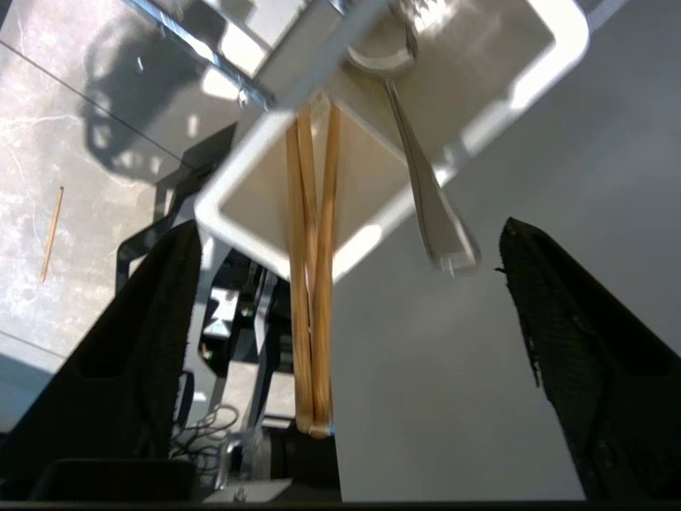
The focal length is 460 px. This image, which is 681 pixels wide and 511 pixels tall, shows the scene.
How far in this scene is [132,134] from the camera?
0.779m

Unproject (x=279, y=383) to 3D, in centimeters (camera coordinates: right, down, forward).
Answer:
(-11.1, 22.9, 81.2)

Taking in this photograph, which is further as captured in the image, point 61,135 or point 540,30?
point 61,135

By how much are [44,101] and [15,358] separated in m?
0.678

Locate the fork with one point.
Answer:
[426, 198]

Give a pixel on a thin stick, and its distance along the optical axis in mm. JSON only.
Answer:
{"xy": [51, 235], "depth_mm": 874}

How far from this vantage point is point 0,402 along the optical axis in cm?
115.1

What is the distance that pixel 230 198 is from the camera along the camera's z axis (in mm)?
212

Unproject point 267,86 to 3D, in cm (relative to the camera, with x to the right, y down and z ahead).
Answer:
(-3.0, -6.9, 18.7)

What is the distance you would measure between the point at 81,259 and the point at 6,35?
42.6 cm

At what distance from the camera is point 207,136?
80.0cm

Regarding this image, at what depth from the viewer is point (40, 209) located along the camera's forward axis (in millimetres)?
840

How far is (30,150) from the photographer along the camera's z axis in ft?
2.527

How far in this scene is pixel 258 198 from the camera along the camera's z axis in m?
0.226

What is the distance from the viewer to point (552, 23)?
0.177 metres

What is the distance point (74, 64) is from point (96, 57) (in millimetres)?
38

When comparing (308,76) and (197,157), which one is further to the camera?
(197,157)

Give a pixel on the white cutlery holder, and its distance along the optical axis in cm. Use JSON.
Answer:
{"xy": [560, 43], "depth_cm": 18.0}

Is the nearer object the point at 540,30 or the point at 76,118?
the point at 540,30

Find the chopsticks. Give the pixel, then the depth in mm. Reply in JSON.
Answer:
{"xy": [313, 284], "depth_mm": 211}

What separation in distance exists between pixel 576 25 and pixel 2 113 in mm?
868
